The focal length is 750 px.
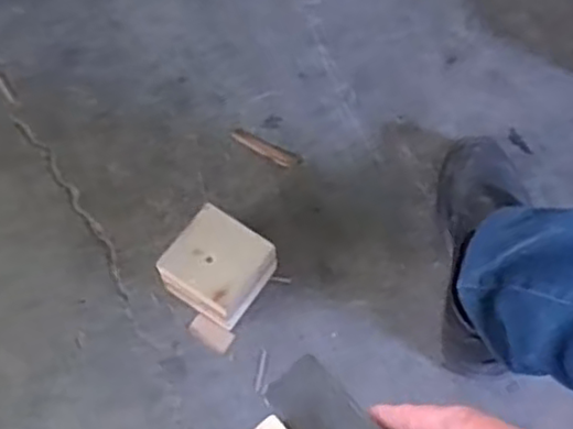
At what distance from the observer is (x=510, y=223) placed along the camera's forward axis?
73.5 cm

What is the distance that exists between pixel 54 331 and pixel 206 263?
0.195 m

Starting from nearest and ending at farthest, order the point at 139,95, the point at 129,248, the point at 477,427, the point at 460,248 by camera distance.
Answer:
the point at 477,427
the point at 460,248
the point at 129,248
the point at 139,95

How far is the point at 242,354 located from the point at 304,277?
109 millimetres

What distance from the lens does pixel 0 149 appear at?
0.925 meters

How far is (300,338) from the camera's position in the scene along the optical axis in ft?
2.660

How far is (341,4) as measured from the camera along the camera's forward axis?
1.017 meters

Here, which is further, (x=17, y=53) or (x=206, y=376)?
(x=17, y=53)

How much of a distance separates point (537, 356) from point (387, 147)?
33.6cm

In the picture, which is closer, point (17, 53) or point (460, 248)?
point (460, 248)

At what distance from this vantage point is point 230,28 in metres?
1.006

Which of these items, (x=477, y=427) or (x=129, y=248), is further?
(x=129, y=248)

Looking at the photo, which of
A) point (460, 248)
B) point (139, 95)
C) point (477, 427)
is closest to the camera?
point (477, 427)

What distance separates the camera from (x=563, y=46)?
1.000 m

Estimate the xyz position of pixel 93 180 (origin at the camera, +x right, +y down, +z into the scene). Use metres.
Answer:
(-0.232, -0.040, 0.905)

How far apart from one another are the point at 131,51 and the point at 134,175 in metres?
0.186

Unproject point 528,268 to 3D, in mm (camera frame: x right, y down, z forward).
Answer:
(217, 49, 677)

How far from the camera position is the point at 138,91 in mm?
961

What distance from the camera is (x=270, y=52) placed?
990 mm

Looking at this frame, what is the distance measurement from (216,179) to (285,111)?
12.9 cm

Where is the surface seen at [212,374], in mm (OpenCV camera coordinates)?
(-79, 169, 797)

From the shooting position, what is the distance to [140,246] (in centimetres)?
86.9

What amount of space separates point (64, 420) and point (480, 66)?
0.651 m
